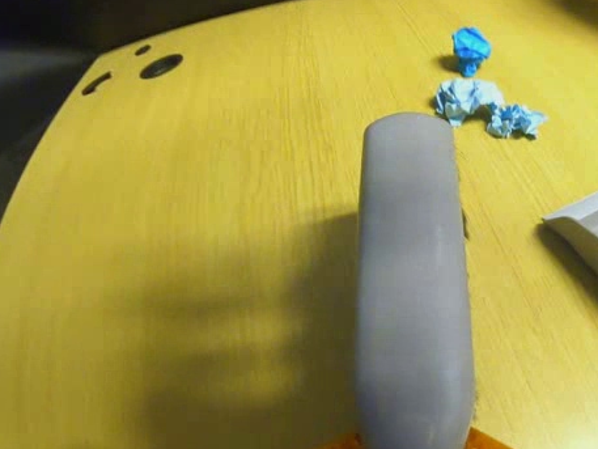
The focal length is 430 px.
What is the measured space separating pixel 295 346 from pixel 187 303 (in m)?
0.070

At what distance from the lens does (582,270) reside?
183 mm

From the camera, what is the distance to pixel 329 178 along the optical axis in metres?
0.264

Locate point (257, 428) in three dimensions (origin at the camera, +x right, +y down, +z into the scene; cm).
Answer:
(-2.5, 10.5, 17.3)

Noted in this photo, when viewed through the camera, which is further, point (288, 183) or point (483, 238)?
point (288, 183)

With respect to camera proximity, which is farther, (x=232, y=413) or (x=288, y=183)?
(x=288, y=183)

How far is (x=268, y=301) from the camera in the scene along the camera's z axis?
0.216m

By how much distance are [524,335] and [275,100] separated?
27.5 centimetres

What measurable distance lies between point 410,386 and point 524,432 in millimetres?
97

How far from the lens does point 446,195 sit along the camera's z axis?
12.8cm

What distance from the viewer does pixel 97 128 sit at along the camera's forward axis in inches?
14.98

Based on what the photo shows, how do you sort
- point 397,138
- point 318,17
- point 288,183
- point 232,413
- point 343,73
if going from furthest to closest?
1. point 318,17
2. point 343,73
3. point 288,183
4. point 232,413
5. point 397,138

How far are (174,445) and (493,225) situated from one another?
0.218 metres

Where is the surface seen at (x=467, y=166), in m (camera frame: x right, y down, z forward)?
(0.106, -0.043, 0.248)

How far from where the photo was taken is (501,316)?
18.0cm

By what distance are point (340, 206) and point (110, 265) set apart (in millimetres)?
158

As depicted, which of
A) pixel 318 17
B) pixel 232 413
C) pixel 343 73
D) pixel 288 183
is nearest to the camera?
pixel 232 413

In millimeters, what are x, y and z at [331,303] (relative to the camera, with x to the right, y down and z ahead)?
(16, 45, 207)

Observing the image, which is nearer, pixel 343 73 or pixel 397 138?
pixel 397 138

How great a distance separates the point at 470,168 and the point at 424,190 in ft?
0.456

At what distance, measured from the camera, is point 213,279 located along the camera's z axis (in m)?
0.233

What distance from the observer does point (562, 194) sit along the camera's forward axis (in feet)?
0.713

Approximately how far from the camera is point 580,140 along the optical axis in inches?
9.62
